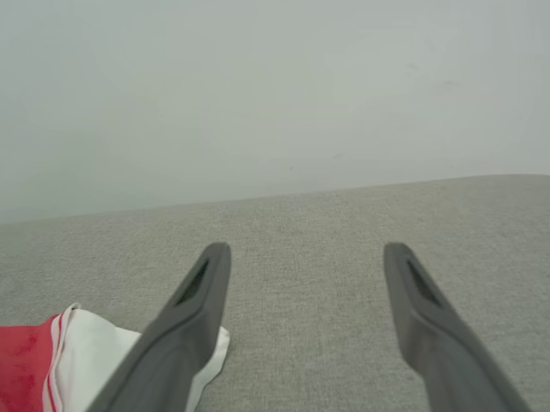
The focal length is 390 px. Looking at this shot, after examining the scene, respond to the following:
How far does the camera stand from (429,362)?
7.4 cm

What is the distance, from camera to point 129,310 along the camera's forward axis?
27.0 cm

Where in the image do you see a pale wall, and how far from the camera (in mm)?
(271, 71), 530 mm

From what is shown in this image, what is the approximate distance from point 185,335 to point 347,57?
0.506 m

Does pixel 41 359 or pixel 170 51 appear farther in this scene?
pixel 170 51

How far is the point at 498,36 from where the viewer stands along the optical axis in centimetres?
49.9

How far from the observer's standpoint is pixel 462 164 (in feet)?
1.892

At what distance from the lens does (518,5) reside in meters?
0.481

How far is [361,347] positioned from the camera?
0.714 feet

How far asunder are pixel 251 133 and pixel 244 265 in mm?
304

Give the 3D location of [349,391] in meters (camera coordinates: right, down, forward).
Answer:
(0.039, 0.098, 0.194)

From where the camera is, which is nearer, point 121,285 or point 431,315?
point 431,315

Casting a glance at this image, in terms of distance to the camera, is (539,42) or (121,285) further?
(539,42)

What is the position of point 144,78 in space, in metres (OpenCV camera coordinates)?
(-0.174, -0.170, 0.539)

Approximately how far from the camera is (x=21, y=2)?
50.5 centimetres

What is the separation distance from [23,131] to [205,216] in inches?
14.12

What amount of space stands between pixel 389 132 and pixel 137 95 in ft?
1.164

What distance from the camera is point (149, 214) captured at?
425 millimetres
